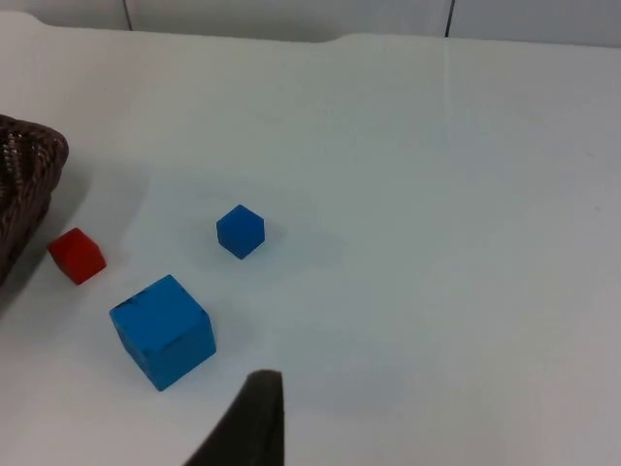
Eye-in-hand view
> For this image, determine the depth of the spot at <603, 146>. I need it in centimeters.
About 60 cm
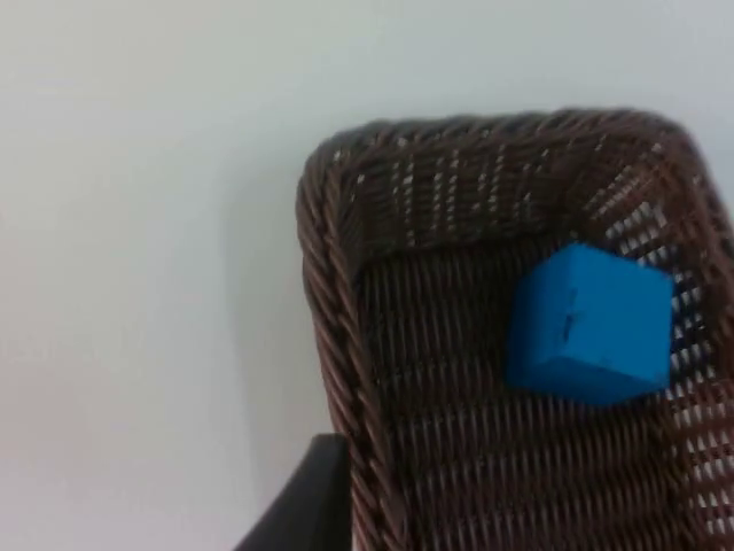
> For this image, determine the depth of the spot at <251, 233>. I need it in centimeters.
About 33 cm
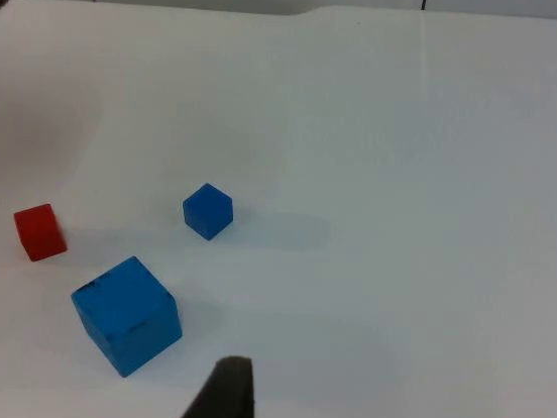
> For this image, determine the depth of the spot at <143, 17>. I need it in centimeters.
About 72 cm
